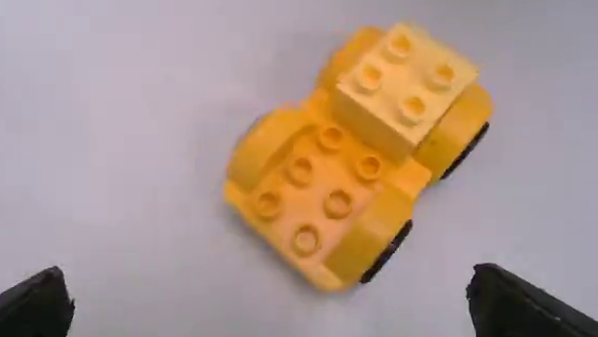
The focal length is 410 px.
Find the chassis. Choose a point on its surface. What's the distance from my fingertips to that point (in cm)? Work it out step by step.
Where the fingertips would meet: at (270, 288), depth ≈ 9.5 cm
Chassis: at (308, 199), depth ≈ 13.8 cm
Forward = object depth - fingertip depth = 13.8 - 9.5 = 4.3 cm
Right of the fingertips ≈ 1.3 cm
Down from the fingertips ≈ -1.4 cm
Straight-line distance = √(forward² + right² + down²) = √(4.3² + 1.3² + (-1.4)²) = 4.7 cm
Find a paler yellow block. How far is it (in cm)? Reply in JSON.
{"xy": [409, 83], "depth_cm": 13.7}
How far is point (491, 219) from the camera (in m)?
0.156
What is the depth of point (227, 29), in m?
0.196
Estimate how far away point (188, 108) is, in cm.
17.8
